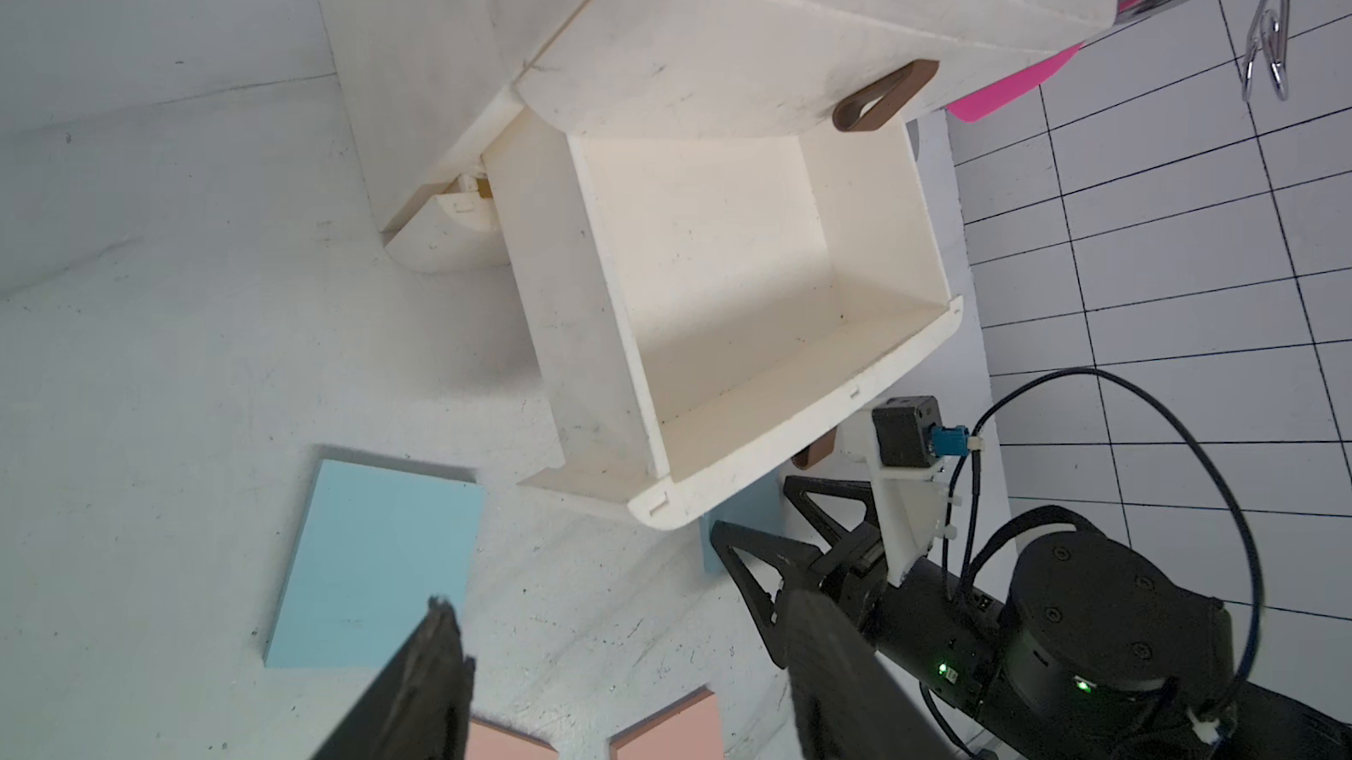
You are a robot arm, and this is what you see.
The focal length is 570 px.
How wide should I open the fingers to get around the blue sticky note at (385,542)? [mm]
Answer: It's about 78 millimeters across.
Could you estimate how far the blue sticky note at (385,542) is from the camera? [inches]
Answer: 10 inches.
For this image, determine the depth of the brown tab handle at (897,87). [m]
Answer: Its depth is about 0.21 meters.
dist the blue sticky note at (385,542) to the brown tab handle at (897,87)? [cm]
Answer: About 28 centimeters.
